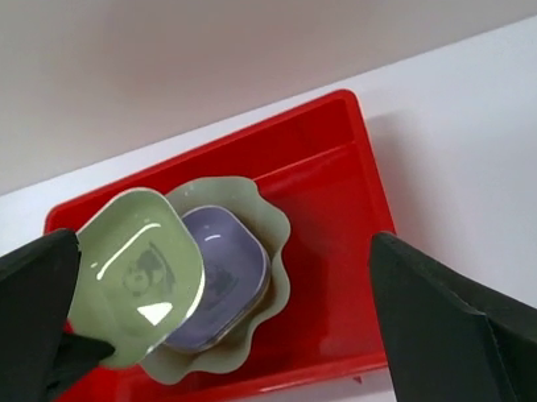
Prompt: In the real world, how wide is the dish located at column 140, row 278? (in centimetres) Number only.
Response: 13.6

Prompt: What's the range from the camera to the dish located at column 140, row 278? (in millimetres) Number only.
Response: 495

